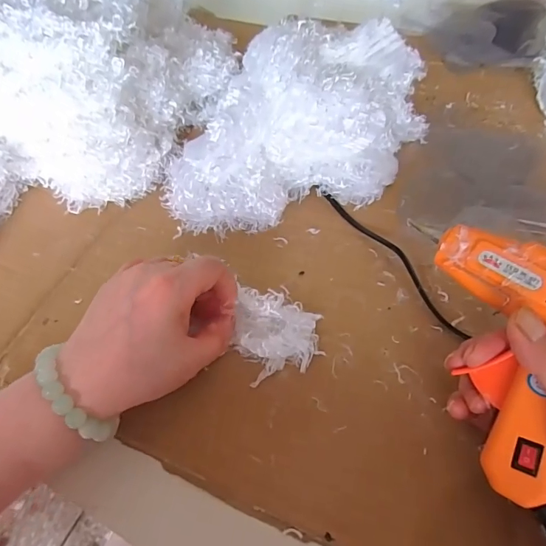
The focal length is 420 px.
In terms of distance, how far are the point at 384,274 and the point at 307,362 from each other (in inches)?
3.74

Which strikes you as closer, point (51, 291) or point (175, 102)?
point (51, 291)

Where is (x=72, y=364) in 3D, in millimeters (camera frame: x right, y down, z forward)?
(-109, 50, 230)

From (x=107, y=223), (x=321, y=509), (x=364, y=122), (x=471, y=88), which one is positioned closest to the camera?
(x=321, y=509)

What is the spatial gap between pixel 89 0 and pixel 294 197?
0.267 meters

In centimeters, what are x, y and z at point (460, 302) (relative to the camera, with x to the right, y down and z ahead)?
(13.5, 2.1, 30.2)

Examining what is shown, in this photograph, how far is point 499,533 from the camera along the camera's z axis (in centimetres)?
22.6

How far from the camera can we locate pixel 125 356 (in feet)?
0.751

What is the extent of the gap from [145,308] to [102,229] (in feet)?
0.561

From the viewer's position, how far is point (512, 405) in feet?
0.687

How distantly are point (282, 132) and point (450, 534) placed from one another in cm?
30.3

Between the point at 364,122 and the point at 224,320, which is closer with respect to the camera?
the point at 224,320

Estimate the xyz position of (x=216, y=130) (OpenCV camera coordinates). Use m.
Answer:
(-0.046, -0.115, 0.341)

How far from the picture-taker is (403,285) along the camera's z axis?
0.313 m

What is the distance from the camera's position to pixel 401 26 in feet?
1.809

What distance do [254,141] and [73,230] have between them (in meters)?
0.180

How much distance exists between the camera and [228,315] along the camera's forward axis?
289mm

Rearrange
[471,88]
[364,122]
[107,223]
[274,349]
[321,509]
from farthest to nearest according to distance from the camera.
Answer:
1. [471,88]
2. [107,223]
3. [364,122]
4. [274,349]
5. [321,509]

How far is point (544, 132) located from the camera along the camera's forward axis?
1.302 feet

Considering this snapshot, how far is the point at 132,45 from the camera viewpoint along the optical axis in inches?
15.40

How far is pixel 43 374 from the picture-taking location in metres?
0.225

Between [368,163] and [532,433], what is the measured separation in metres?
0.233

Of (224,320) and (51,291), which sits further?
(51,291)
